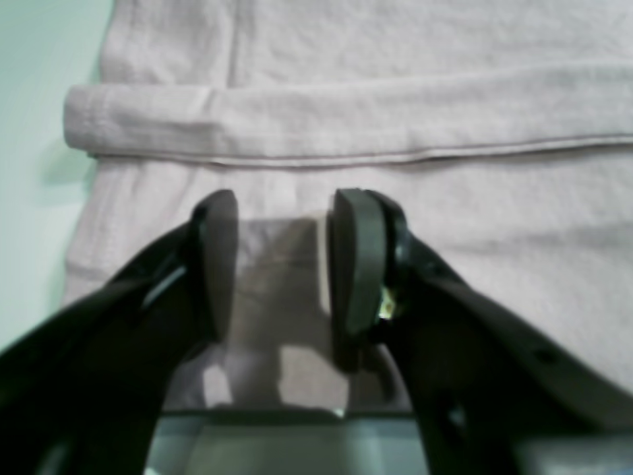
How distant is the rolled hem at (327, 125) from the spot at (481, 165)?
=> 6 centimeters or so.
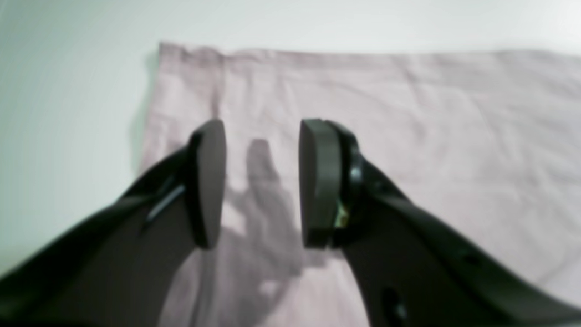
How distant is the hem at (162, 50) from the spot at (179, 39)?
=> 2 centimeters or so.
